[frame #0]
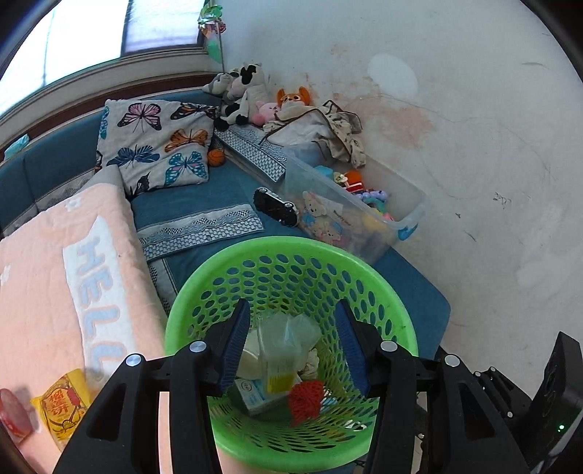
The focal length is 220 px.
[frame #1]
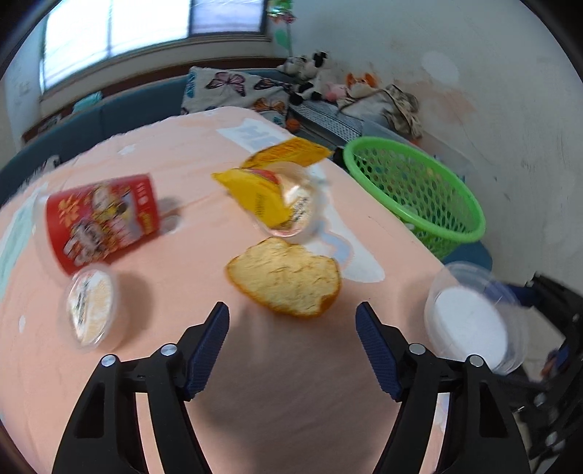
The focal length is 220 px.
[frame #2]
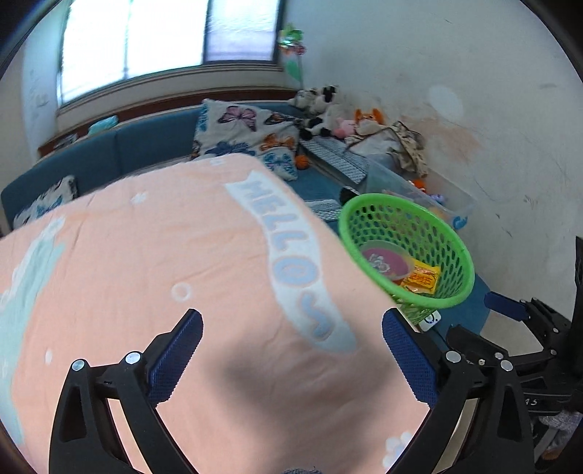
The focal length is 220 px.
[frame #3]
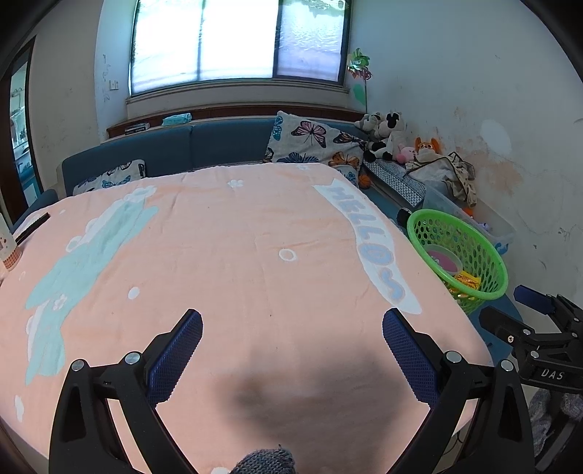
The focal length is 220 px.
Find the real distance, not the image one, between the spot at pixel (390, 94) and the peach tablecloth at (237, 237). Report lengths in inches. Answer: 61.8
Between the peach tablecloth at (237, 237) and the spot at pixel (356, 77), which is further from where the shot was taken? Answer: spot at pixel (356, 77)
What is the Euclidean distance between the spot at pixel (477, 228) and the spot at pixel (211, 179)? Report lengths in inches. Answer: 34.1
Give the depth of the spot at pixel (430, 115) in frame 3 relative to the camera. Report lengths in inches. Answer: 37.5
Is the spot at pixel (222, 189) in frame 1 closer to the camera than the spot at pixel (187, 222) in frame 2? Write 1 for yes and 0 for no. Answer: 1
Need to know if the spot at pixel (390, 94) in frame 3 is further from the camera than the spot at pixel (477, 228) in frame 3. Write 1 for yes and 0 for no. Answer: 1
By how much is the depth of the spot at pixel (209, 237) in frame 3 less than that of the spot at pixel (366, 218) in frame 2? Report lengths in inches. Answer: 3.8
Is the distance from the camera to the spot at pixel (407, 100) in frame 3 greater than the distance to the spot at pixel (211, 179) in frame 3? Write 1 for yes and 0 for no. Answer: 1
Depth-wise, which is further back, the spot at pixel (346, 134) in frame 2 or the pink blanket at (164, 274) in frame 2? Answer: spot at pixel (346, 134) in frame 2
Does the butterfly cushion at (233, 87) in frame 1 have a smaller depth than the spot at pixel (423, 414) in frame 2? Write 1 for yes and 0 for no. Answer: 0
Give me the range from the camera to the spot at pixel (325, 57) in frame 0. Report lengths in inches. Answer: 26.0
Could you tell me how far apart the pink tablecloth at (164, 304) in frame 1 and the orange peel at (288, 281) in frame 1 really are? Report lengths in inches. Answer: 3.8
